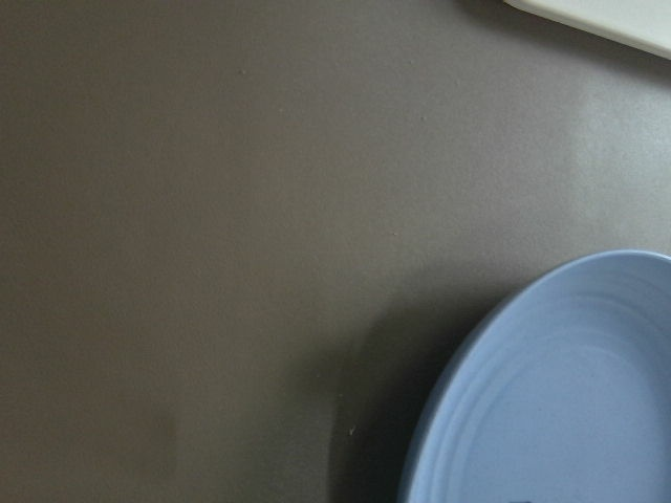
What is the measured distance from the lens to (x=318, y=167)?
18.7cm

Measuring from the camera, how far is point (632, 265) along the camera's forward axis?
0.211 m

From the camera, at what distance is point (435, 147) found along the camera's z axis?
0.207 metres

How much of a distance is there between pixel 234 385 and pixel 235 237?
2.08 inches

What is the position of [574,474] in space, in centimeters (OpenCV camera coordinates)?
(11.3, 10.4, 23.0)

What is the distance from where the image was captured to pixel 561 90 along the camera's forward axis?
0.235 metres

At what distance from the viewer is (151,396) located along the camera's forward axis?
0.163 metres

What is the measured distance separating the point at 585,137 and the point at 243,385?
19.9cm

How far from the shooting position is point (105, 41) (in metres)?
0.159

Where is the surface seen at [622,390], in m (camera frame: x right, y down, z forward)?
(0.143, 0.068, 0.242)

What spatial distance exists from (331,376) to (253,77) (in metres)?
0.116

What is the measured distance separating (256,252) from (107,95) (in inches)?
2.78

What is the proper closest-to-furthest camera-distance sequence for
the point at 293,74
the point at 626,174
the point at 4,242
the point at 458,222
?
the point at 4,242 → the point at 293,74 → the point at 458,222 → the point at 626,174

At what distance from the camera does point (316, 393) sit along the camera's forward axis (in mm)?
186

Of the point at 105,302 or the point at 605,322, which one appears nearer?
the point at 105,302

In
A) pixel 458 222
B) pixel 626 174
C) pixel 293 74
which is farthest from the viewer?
pixel 626 174

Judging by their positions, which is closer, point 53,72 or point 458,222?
point 53,72

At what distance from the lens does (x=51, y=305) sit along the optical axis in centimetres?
15.2

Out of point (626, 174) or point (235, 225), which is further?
point (626, 174)

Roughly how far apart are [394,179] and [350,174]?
2.0cm

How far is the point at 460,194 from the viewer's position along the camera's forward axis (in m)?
0.212

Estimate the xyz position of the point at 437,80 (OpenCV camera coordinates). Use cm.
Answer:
(4.3, -7.4, 20.8)

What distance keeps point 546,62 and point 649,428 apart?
0.192 meters
